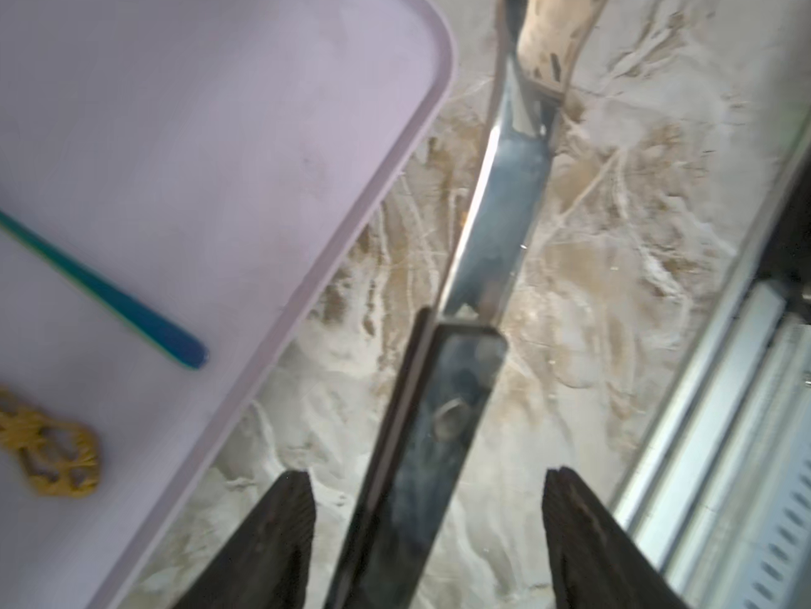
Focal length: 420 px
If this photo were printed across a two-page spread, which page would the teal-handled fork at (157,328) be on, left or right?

left

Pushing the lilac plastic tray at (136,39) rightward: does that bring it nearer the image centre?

yes

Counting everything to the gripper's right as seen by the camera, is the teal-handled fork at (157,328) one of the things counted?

no

